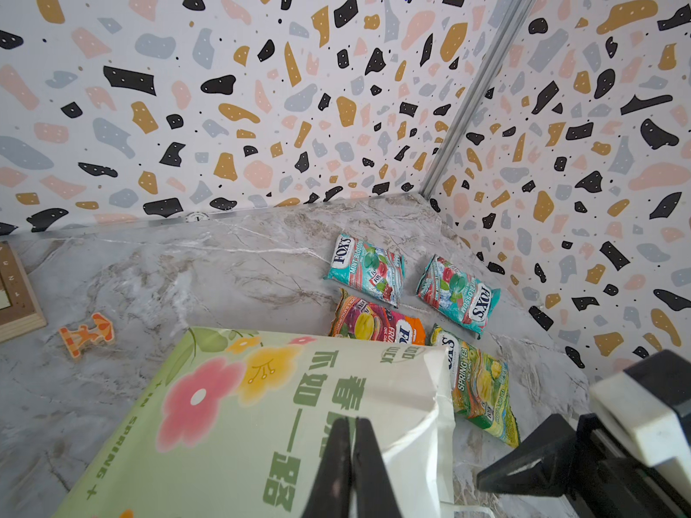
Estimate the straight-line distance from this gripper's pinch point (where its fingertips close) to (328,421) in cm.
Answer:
6.7

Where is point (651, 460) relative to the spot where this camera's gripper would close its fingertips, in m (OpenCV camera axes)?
(0.150, 0.038, 0.043)

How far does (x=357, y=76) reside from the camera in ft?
1.809

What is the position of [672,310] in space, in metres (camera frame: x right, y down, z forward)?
(0.582, 0.085, 0.491)

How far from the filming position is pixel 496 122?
2.265 feet

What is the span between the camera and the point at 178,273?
0.461m

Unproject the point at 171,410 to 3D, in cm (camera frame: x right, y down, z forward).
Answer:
(-11.9, 9.8, 20.1)

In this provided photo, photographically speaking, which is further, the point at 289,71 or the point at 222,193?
the point at 222,193

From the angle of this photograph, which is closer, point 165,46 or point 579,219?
point 165,46

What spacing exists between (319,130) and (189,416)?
0.521 metres

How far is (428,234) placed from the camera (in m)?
0.715

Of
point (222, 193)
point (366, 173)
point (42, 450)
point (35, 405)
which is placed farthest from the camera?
point (366, 173)

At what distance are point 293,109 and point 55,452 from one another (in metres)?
0.528

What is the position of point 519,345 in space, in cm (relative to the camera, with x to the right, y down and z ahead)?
(34.5, 16.1, 55.5)

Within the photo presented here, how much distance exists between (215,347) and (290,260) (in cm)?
30.5

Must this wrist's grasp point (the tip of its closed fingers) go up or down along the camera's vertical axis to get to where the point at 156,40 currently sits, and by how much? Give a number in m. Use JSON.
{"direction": "up", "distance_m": 0.312}

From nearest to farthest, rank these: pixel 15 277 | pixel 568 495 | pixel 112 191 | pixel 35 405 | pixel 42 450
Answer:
pixel 568 495 → pixel 42 450 → pixel 35 405 → pixel 15 277 → pixel 112 191

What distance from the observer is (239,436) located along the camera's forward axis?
16.5 centimetres

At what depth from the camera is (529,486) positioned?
210mm

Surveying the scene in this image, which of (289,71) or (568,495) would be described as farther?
(289,71)

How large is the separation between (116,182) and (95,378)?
0.283 m

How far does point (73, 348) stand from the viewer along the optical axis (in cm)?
35.0

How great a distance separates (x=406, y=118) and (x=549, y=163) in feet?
1.055

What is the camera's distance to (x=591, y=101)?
54.6 centimetres

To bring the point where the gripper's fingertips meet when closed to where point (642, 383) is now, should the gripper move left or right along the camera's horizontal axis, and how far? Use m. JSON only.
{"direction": "right", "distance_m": 0.152}

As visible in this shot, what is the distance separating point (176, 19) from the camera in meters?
0.387

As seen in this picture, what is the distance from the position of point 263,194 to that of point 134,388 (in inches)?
15.53
